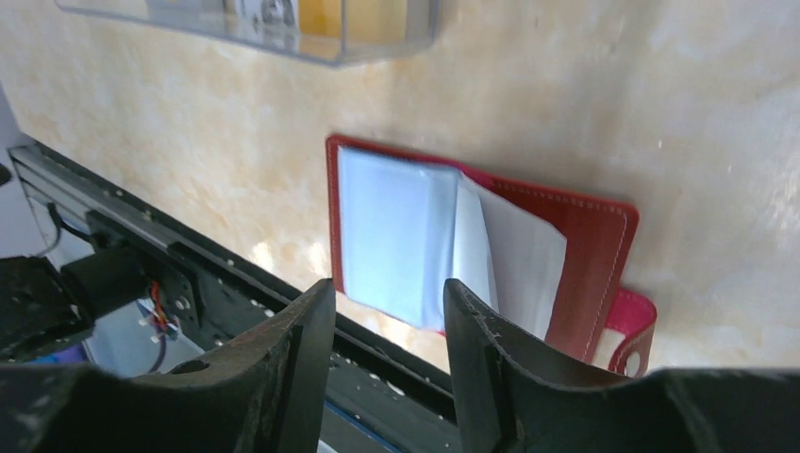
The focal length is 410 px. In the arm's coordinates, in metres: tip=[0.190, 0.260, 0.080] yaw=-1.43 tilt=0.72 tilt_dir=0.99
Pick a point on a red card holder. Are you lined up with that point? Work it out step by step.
Red card holder: pixel (595, 221)
Spot straight below the gripper: (462, 228)
Gap right in the image ≈ 0.057 m
Gap up in the image ≈ 0.016 m
Image right, in the arm's axes = (cos(yaw), sin(yaw)) = (cos(-1.43), sin(-1.43)) = (0.140, -0.990)
Image up, in the arm's axes = (-sin(yaw), cos(yaw)) = (0.990, 0.140)
Move = gap right · image right + gap up · image up = 0.057 · (0.140, -0.990) + 0.016 · (0.990, 0.140) = (0.024, -0.054) m
Goal = tip + move = (0.190, 0.260) + (0.024, -0.054) = (0.214, 0.206) m
Distance to move = √(0.024² + (-0.054)²) = 0.059 m
Lined up (within 0.02 m)? 0.059 ≥ 0.02, so no
